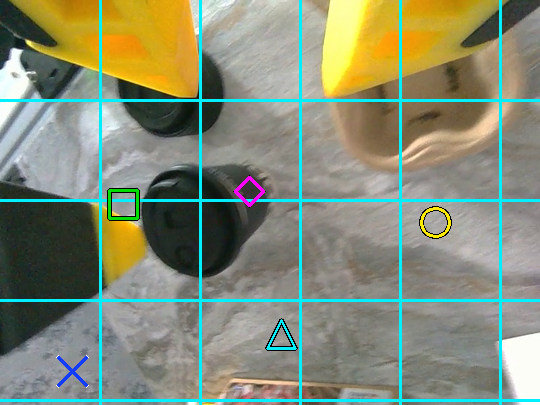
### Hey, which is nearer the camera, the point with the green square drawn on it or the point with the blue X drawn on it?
the point with the green square drawn on it

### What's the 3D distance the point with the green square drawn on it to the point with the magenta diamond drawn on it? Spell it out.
twenty-four centimetres

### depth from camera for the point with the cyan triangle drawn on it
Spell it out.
thirty-eight centimetres

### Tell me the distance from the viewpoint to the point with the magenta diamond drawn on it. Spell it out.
twenty-seven centimetres

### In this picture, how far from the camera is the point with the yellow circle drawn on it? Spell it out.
twenty-eight centimetres

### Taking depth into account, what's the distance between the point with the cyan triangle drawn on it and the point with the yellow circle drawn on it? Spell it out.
twenty-one centimetres

